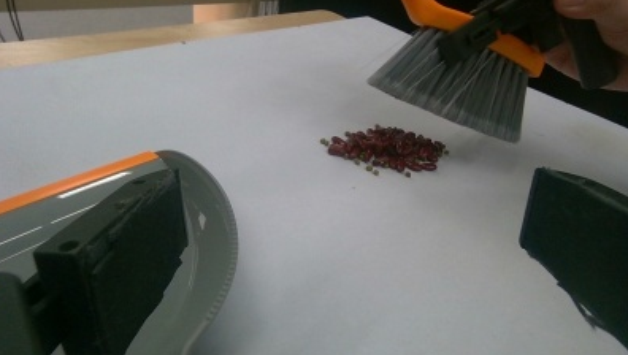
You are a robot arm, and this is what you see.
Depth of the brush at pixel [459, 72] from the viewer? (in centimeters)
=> Estimated at 26.8 centimeters.
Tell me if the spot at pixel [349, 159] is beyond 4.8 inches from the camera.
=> Yes
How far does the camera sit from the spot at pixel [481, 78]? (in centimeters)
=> The spot at pixel [481, 78] sits about 27.0 centimeters away.
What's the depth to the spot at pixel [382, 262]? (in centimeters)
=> 21.8 centimeters from the camera.
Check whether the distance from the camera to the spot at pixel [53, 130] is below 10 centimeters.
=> No
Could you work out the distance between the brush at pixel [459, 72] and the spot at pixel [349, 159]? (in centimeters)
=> It comes to 11.1 centimeters.
